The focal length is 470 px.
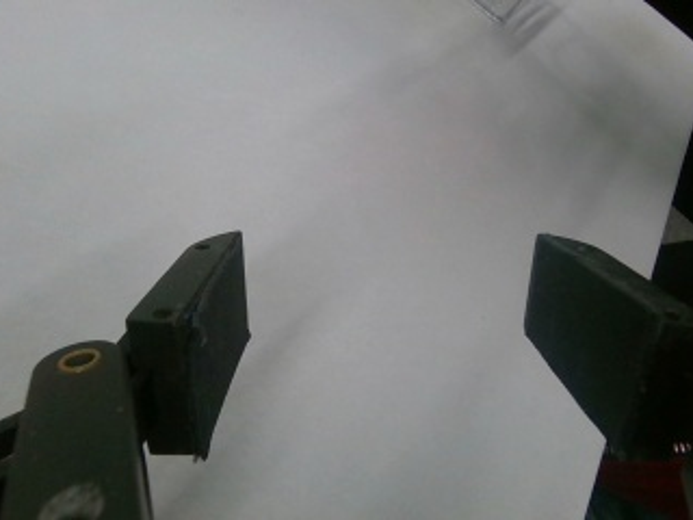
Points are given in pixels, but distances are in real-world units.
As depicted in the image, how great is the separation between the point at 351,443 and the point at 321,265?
65mm

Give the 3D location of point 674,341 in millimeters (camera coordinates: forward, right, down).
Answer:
(71, 50, 12)

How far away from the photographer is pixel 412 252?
20.0cm

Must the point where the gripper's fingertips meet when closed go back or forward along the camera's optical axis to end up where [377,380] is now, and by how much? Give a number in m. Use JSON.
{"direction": "forward", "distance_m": 0.055}

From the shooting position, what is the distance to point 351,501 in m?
0.144

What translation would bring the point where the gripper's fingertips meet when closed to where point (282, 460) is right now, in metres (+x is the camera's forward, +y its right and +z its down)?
(0.030, -0.028, 0.059)

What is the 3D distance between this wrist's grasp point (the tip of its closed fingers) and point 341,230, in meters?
0.081

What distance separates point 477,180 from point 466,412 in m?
0.118

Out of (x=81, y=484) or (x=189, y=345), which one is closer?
(x=81, y=484)

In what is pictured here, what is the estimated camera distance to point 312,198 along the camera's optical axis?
7.62 inches

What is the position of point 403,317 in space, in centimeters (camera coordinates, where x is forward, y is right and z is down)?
(18.4, 2.2, 2.2)

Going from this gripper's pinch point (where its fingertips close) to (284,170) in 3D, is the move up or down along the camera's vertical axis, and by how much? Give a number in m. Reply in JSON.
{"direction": "up", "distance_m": 0.039}

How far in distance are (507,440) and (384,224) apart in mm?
97

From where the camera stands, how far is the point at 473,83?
27.8 centimetres

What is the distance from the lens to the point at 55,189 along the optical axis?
0.503 ft

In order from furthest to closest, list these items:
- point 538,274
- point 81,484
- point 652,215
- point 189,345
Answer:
point 652,215 → point 538,274 → point 189,345 → point 81,484

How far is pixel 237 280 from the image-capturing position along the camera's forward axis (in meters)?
0.102

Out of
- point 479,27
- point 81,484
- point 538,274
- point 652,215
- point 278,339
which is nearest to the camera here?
point 81,484

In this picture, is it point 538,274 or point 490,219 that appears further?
point 490,219

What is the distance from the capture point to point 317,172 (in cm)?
20.1

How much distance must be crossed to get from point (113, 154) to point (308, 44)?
0.119 meters

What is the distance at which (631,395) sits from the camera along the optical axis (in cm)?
7.7

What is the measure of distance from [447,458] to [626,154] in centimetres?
25.1

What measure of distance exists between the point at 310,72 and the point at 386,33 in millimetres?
68

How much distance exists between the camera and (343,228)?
7.57 inches

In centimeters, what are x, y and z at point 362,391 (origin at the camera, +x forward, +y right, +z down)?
(16.3, 0.6, 4.5)

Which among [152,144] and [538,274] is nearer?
[538,274]
